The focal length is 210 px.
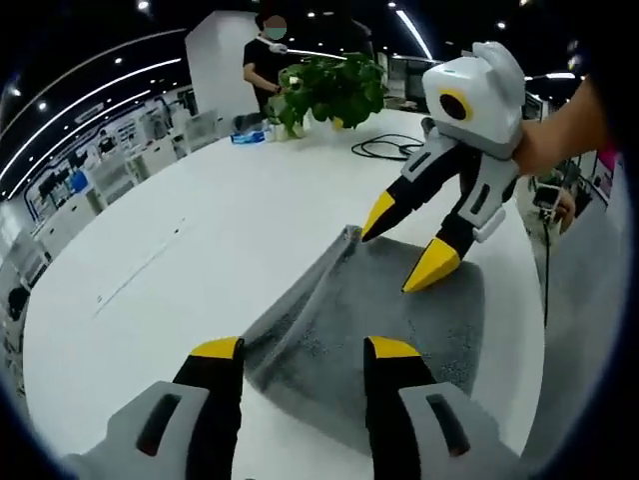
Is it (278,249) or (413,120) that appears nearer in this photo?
(278,249)

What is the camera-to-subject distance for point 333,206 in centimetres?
33.9

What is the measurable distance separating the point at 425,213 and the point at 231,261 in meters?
0.305

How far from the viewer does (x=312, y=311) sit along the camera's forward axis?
174mm

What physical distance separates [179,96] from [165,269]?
587.9 centimetres

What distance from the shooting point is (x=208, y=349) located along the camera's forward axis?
3.14 inches

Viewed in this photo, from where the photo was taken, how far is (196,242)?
0.987 feet

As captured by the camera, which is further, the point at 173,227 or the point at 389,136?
the point at 389,136

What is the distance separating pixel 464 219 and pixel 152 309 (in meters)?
0.347

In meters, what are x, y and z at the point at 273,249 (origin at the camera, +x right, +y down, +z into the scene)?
(-0.054, 0.007, 0.275)

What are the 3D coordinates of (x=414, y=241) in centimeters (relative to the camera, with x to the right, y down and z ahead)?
(13.6, -0.3, 26.5)

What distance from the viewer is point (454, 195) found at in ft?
1.155

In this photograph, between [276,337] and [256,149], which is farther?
[256,149]

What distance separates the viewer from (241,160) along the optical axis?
1.911 feet

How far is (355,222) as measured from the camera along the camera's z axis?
305 millimetres

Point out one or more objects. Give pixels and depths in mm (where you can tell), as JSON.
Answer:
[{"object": "black cable", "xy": [384, 151]}, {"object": "white table", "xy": [199, 231], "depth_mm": 323}, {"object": "grey towel", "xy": [359, 324], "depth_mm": 161}, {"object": "person", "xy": [265, 60]}, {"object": "potted plant", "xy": [329, 87], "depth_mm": 470}]

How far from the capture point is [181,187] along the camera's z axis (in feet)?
1.629

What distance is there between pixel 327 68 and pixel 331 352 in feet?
2.095
